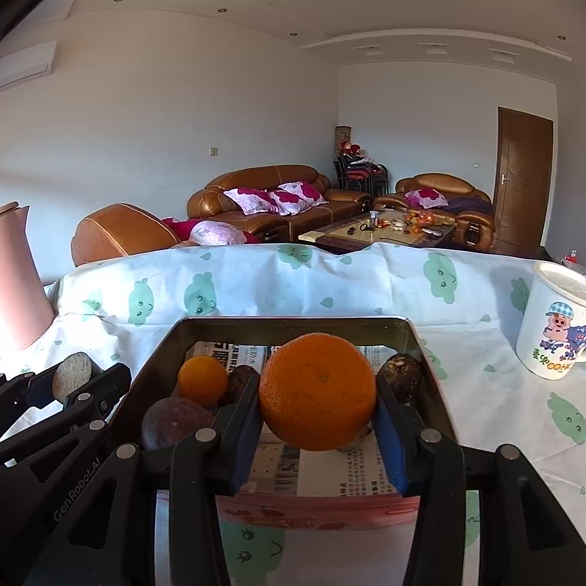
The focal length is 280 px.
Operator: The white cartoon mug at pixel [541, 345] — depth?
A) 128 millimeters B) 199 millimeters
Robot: B
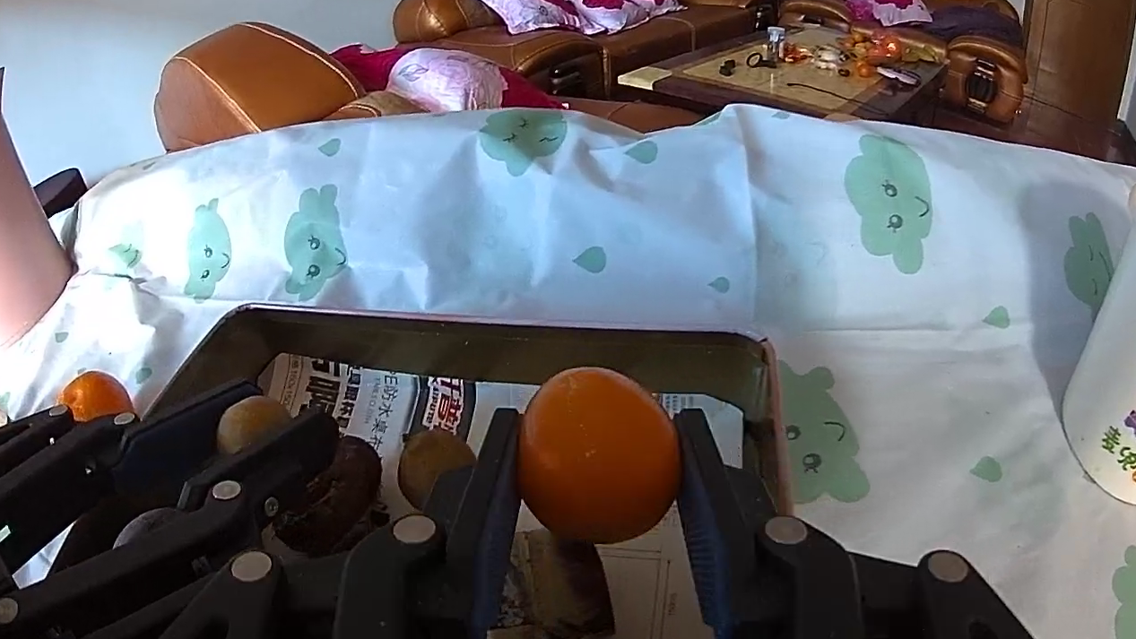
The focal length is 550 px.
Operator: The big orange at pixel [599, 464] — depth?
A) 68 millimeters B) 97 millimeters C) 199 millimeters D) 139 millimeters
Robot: B
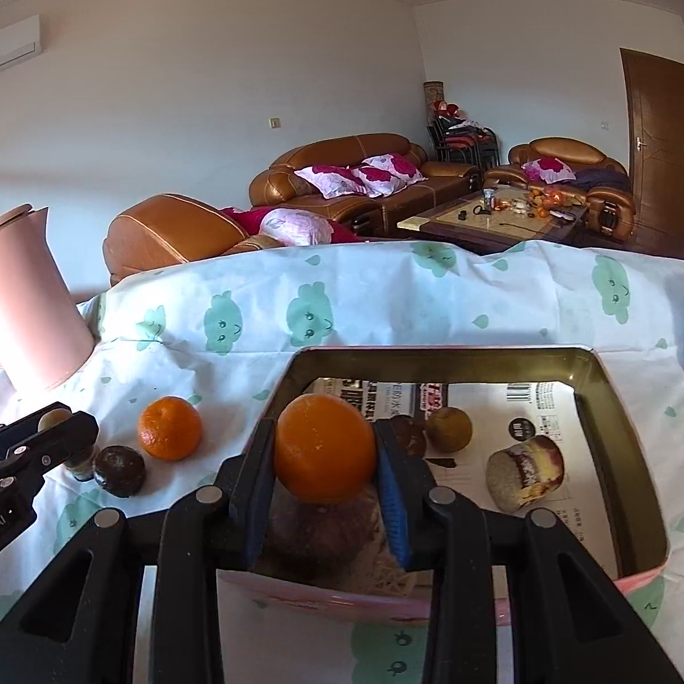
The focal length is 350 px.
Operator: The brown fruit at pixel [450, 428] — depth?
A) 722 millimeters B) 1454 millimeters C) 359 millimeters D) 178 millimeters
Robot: D
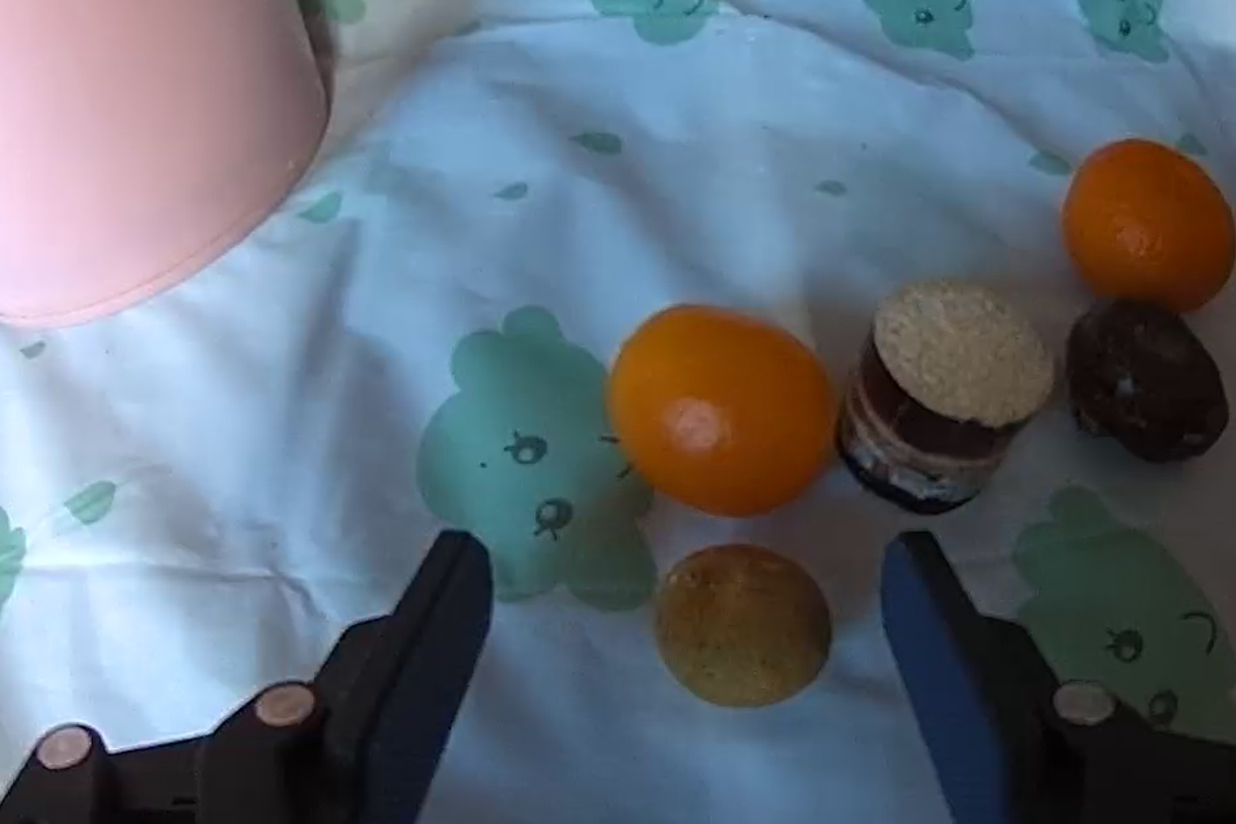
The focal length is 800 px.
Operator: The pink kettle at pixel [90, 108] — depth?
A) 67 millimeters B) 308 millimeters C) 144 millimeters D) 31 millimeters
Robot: C
